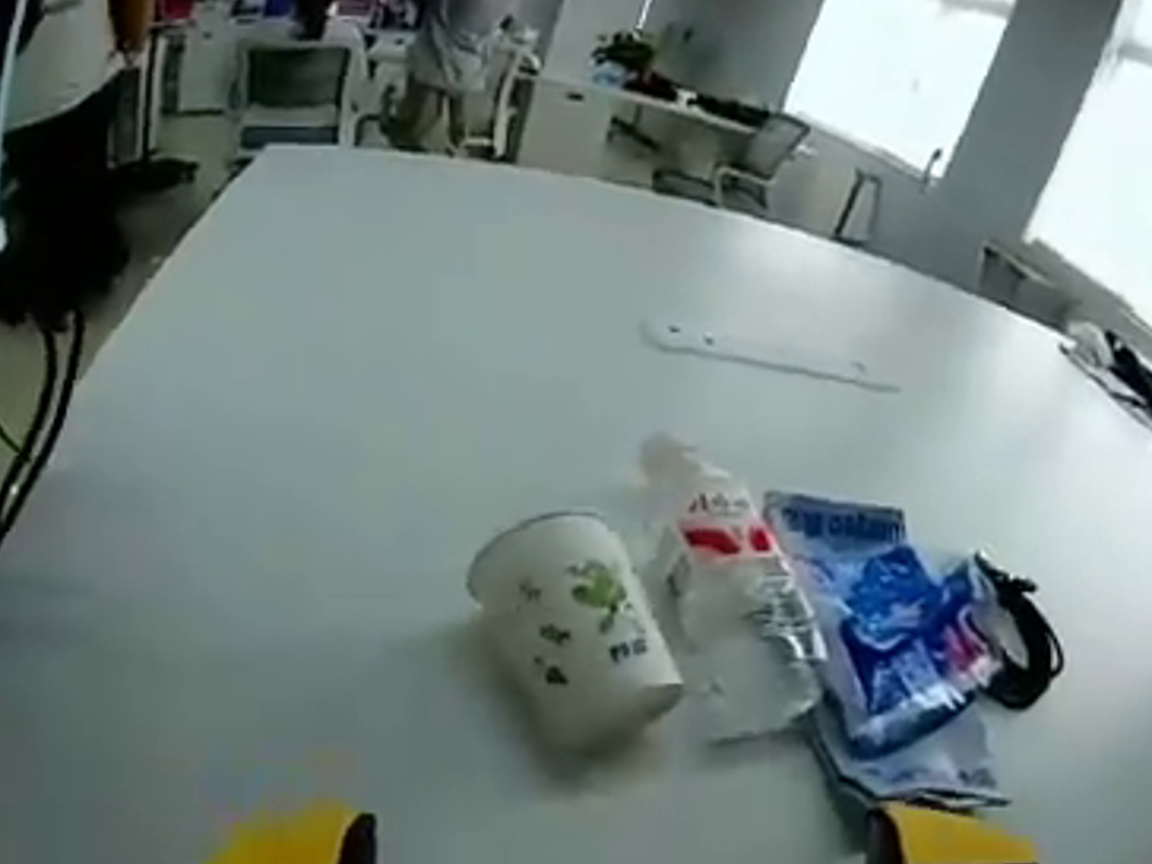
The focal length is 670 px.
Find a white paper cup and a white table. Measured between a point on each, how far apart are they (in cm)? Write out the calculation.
White paper cup: pixel (577, 621), depth ≈ 25.3 cm
White table: pixel (381, 409), depth ≈ 39.3 cm
Gap across the image ≈ 17.2 cm
Depth gap = 39.3 - 25.3 = 14.0 cm
Total distance = √(gap across the image² + depth gap²) = √(17.2² + 14.0²) = 22.2 cm
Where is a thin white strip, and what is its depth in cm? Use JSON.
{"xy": [767, 356], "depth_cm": 62.4}
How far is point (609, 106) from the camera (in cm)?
276.5
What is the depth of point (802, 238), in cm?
111.1
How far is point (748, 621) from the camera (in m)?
0.29
